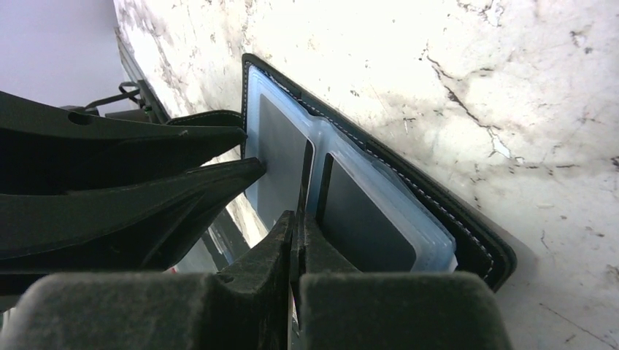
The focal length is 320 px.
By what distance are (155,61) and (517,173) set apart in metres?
0.41

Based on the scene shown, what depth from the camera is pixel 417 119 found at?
0.10 metres

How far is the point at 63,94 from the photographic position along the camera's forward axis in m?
0.61

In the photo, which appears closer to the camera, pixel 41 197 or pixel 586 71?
pixel 586 71

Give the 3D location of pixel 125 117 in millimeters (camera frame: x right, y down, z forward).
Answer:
(-242, -78, 407)

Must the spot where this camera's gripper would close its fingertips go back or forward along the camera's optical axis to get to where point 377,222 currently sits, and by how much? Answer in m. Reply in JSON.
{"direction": "back", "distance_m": 0.042}

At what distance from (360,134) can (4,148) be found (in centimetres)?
13.2

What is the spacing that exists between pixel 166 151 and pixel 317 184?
82mm

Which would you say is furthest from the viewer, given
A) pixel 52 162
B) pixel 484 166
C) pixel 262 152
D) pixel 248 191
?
pixel 248 191

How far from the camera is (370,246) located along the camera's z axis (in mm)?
113

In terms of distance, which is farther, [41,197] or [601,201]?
[41,197]

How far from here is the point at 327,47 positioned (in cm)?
12.1

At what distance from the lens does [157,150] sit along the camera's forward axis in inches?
6.16

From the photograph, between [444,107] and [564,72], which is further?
[444,107]

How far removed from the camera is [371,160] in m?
0.11

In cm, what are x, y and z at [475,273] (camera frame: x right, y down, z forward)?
(4.4, 2.6, 8.5)

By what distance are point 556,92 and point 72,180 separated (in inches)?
7.05

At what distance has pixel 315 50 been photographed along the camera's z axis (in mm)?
127

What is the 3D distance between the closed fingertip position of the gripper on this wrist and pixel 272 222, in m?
0.04

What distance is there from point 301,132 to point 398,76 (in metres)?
0.05

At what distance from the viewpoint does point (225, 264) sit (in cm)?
34.2

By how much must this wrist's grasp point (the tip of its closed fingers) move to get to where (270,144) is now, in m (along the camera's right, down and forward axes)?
(-0.015, -0.035, 0.015)

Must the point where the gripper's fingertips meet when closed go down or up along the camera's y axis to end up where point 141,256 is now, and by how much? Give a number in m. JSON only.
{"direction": "down", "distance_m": 0.020}

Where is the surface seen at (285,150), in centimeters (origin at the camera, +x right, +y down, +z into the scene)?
(-1.3, -1.3, 15.2)

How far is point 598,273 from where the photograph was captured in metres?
0.07

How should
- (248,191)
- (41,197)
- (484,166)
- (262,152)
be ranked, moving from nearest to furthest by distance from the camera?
1. (484,166)
2. (41,197)
3. (262,152)
4. (248,191)
